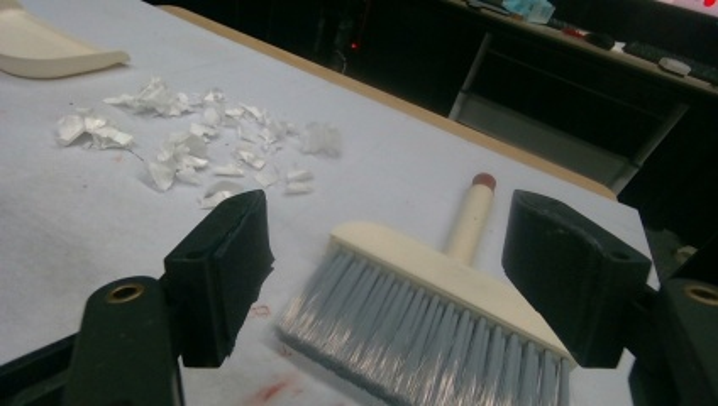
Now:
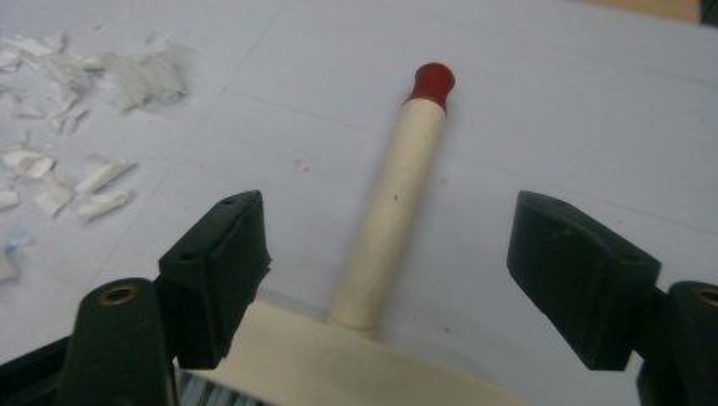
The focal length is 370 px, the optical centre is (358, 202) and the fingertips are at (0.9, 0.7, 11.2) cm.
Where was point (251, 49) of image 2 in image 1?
[376, 146]
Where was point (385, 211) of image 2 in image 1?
[467, 226]
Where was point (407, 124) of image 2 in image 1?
[475, 193]
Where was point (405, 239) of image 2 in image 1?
[478, 243]
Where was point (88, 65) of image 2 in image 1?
[288, 127]
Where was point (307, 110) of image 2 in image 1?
[410, 180]
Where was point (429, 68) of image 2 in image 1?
[483, 174]
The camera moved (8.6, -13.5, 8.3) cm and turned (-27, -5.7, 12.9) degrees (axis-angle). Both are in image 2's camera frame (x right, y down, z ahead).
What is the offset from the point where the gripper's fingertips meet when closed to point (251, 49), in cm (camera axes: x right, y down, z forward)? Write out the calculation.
Match in image 1: (376, 146)
Lens distortion: small
With the camera's turn undone = (376, 146) rotated by (27, 5.7, -12.9) degrees = (383, -71)
Shift in x = 383 − 251 = 132 px
Pixels from centre = 383 − 358 = 25 px
Depth = (focal length × move right − pixels from centre × move ahead) / shift = (370 × 8.6 − 25 × 8.3) / 132 = (3182 − 207.5) / 132 = 2974.5 / 132 = 22.5 cm
Right of the camera = (x − centre x) × depth / focal length = (251 − 358) × 22.5 / 370 = -6.5 cm
Down from the camera = (y − centre y) × depth / focal length = (49 − 202) × 22.5 / 370 = -9.3 cm
From the fingertips = (right, down, depth) − fingertips = (-6.5, -9.3, 22.5) − (0.9, 0.7, 11.2) = (-7.4, -10.0, 11.3) cm
Would the fingertips close on that exact spot? no
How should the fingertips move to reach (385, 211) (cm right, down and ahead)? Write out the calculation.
Match in image 1: (467, 226)
Lens distortion: small
With the camera's turn undone = (467, 226) rotated by (27, 5.7, -12.9) degrees = (504, 7)
Shift in y = 7 − 211 = -204 px
Pixels from centre = 7 − 202 = -195 px
Depth = (focal length × move down − pixels from centre × move ahead) / shift = (370 × (-13.5) − (-195) × 8.3) / (-204) = (-4995 − (-1618.5)) / (-204) = -3376.5 / (-204) = 16.6 cm
Right of the camera = (x − centre x) × depth / focal length = (385 − 358) × 16.6 / 370 = 1.2 cm
Down from the camera = (y − centre y) × depth / focal length = (211 − 202) × 16.6 / 370 = 0.4 cm
From the fingertips = (right, down, depth) − fingertips = (1.2, 0.4, 16.6) − (0.9, 0.7, 11.2) = (0.3, -0.3, 5.4) cm
Would the fingertips close on that exact spot? no
